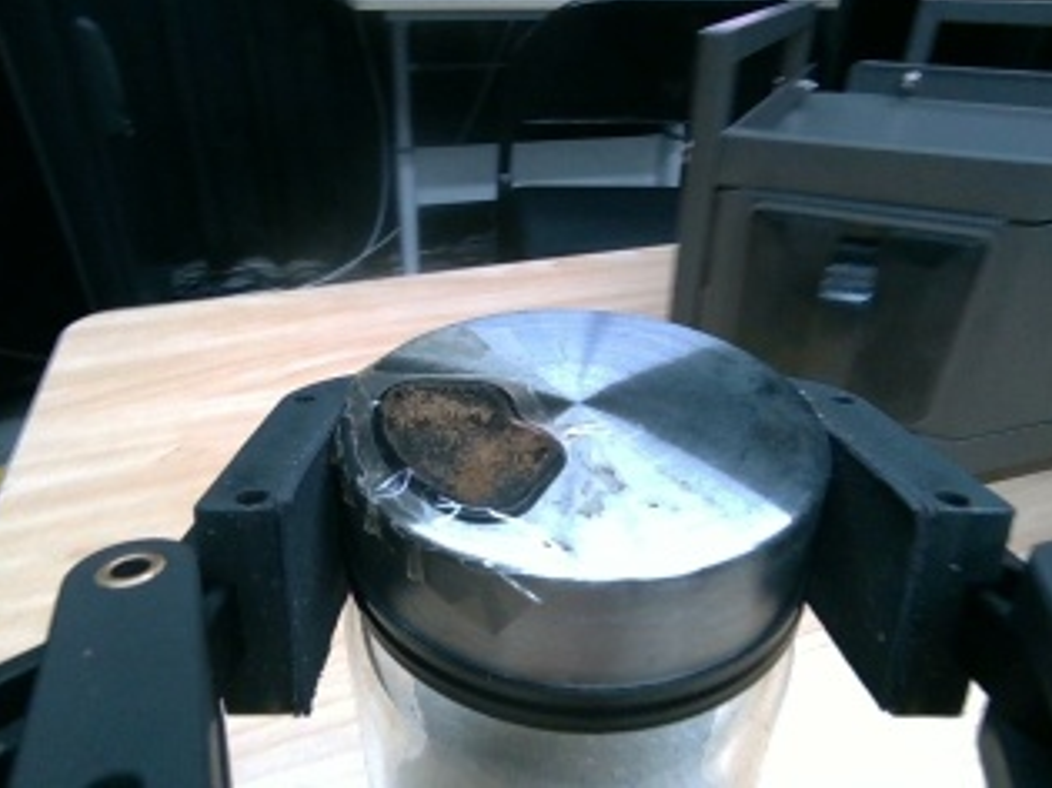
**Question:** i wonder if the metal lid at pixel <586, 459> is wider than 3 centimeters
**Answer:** Yep.

